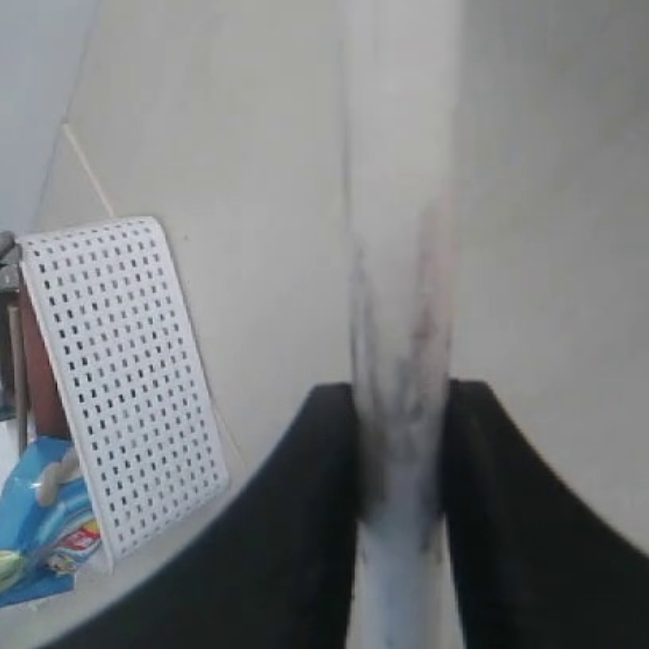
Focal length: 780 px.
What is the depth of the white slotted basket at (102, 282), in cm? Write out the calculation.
Actual span ≈ 19.2 cm
Edges: (86, 227), (173, 520)
Apparent span = √((173 - 86)² + (520 - 227)²) = 306 px
Distance = focal length × actual span / apparent span = 780 × 19.2 / 306 = 48.9 cm
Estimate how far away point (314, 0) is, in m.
0.358
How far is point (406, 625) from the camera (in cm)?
11.4
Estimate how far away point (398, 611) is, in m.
0.114
